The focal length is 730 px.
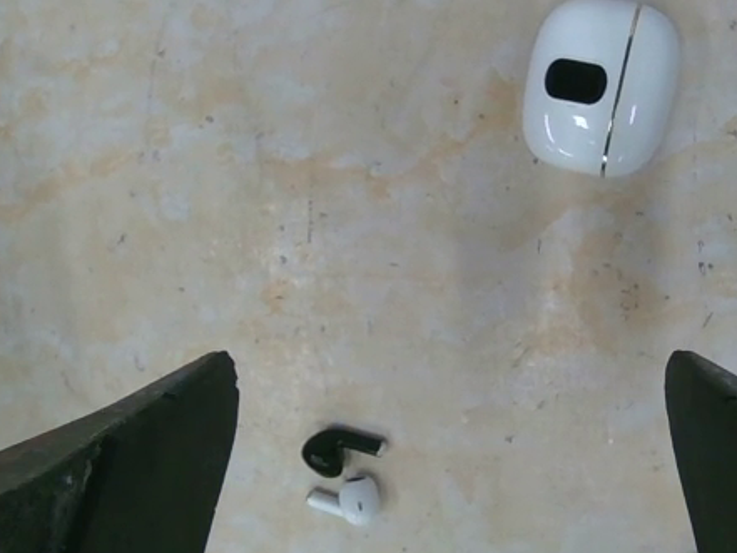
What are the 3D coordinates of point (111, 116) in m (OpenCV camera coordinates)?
(-0.101, -0.064, 0.304)

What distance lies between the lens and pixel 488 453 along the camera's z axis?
0.266 m

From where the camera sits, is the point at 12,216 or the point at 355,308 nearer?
the point at 355,308

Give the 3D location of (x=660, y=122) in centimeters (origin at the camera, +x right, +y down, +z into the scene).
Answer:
(8.9, -4.7, 21.0)

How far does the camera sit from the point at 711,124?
0.718 feet

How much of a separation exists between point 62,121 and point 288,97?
103 mm

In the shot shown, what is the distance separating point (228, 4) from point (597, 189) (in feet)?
0.502

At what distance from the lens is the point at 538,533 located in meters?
0.263

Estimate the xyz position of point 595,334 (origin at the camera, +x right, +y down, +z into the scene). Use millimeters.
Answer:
(79, 20, 244)

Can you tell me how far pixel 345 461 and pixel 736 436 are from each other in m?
0.202

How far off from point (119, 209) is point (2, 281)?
71mm

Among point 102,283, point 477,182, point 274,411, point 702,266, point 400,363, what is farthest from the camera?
point 102,283

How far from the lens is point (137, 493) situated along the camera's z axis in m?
0.108

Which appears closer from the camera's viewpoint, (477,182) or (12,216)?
(477,182)

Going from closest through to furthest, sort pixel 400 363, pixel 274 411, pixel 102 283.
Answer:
pixel 400 363, pixel 274 411, pixel 102 283

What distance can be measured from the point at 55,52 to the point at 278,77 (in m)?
0.100

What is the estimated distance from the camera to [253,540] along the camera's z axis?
311 mm

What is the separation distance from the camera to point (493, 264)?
254 mm

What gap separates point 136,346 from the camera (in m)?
0.317

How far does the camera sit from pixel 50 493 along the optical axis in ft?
0.285

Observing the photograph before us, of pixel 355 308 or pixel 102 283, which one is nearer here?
pixel 355 308

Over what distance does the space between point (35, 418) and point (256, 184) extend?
6.13 inches

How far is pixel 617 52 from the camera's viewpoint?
20.5 centimetres
